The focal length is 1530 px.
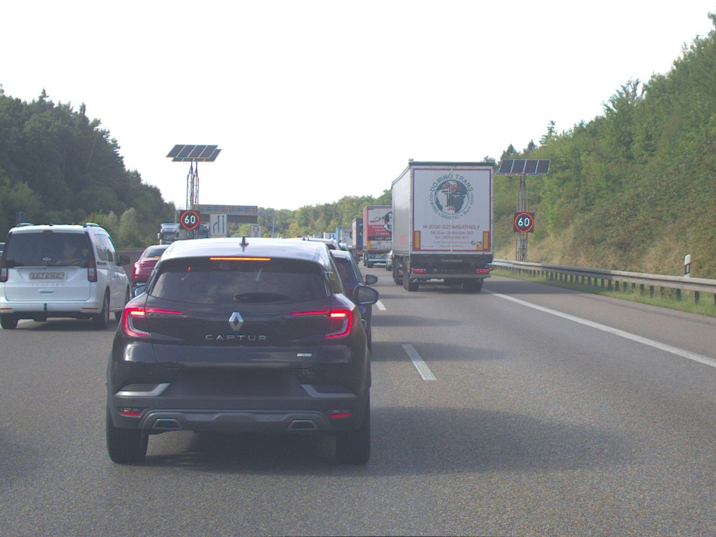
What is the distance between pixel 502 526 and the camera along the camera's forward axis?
8344mm

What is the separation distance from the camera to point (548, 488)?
376 inches

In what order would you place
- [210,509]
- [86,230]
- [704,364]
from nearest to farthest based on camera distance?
[210,509], [704,364], [86,230]

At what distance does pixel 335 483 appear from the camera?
991 centimetres

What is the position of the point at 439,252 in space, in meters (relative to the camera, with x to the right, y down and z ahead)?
(2.47, -0.49, 46.32)

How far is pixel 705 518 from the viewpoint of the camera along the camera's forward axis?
28.3 ft

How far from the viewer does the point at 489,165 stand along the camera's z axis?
46214 millimetres

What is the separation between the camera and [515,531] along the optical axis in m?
8.11

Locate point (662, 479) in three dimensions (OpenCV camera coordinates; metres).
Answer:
(2.01, 1.38, 10.08)

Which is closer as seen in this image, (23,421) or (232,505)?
(232,505)

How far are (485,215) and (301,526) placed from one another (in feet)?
125

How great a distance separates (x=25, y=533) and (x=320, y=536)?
1560mm

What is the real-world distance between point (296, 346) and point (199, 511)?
4.90ft

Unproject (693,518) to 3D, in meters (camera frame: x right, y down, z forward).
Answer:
(1.91, 1.41, 8.70)

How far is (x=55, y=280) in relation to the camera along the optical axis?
84.8 ft

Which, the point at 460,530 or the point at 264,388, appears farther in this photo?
the point at 264,388

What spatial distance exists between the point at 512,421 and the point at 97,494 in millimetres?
4919

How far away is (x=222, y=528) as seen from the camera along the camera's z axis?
8248mm

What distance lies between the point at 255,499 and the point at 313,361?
1047 millimetres

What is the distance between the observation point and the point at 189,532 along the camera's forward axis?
808 cm

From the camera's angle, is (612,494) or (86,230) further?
(86,230)

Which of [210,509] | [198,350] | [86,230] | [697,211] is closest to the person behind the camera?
[210,509]

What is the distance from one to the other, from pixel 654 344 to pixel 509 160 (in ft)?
76.9
